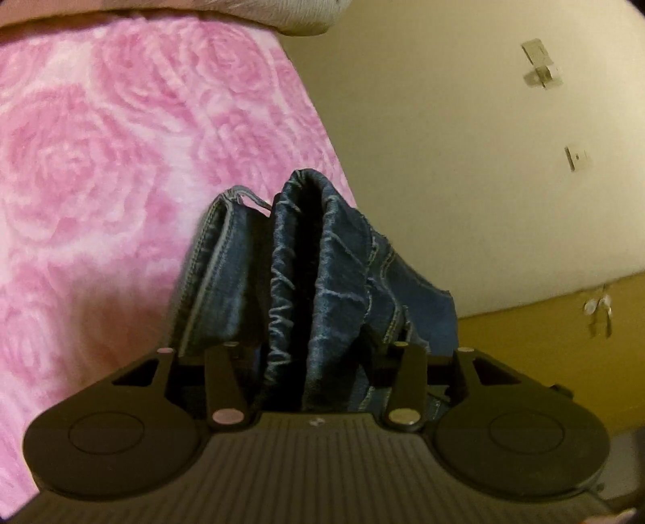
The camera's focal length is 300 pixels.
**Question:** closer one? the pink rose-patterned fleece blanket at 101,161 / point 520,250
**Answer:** The pink rose-patterned fleece blanket at 101,161

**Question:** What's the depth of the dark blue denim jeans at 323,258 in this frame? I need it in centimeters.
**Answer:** 12.1 cm

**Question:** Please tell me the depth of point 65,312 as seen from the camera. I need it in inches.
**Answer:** 5.0 in

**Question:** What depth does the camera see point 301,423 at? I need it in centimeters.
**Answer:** 5.8 cm

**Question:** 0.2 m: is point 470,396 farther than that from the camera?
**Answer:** No

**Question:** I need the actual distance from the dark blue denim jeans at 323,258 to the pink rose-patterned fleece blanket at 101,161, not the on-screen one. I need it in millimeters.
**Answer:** 166 mm

